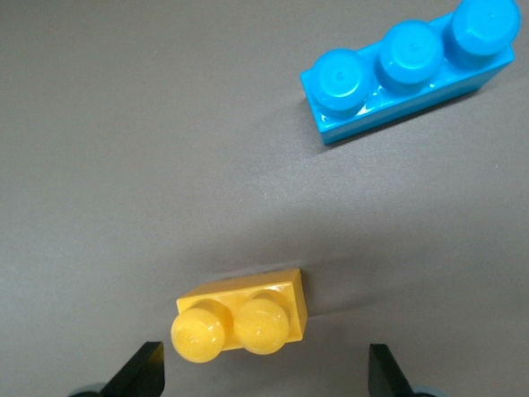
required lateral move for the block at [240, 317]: left
